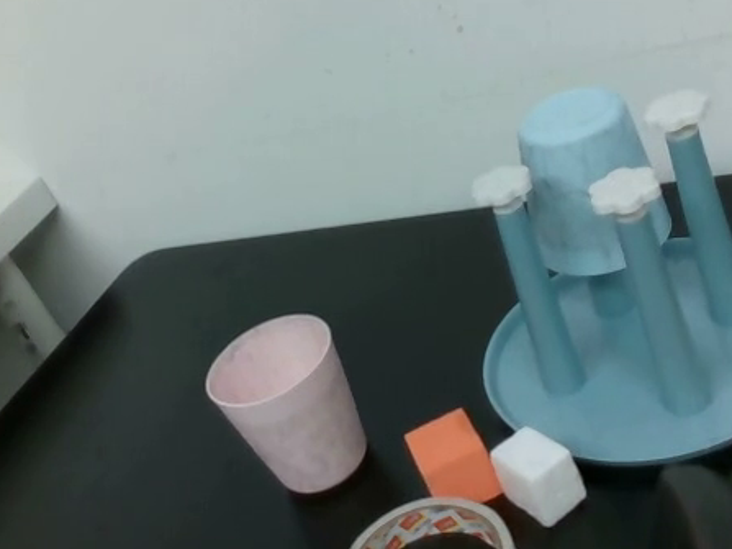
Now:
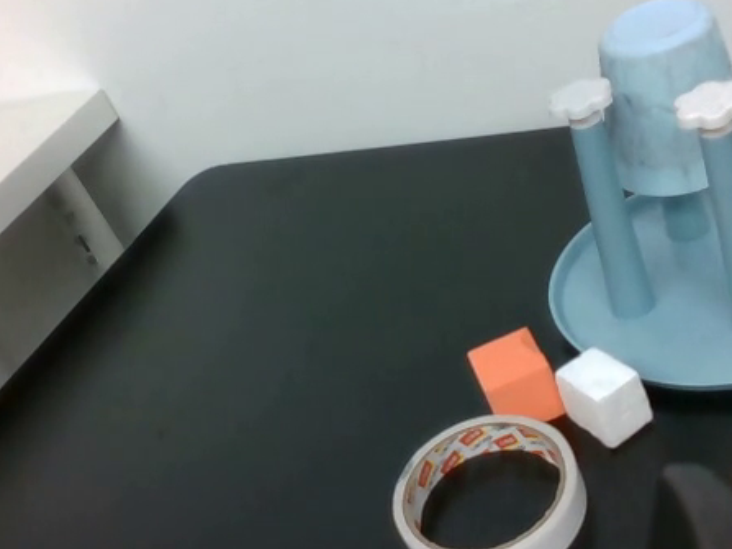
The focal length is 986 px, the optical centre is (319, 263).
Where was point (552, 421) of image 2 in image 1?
[489, 502]
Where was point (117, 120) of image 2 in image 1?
[55, 207]
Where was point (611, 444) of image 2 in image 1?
[548, 523]
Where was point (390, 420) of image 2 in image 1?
[332, 506]
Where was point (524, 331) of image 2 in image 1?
[460, 412]
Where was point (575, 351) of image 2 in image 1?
[510, 430]
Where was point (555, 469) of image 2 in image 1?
out of view
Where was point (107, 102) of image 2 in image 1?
[45, 189]
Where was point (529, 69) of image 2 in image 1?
[459, 151]
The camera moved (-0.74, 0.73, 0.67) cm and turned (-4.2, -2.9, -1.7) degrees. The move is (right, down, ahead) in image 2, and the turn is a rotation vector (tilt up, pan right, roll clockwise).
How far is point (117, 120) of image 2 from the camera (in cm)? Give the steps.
Match in image 1: (55, 207)
Lens distortion: small
Without the rotation = (55, 207) rotated by (4.2, 2.9, 1.7) degrees = (109, 128)
Parallax in x = 109 - 117 = -8 px, too small to triangulate
Estimated depth ≈ 100.8 cm
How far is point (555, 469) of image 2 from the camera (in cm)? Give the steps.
Match in image 1: out of view, so can't triangulate
Estimated depth ≈ 45.8 cm
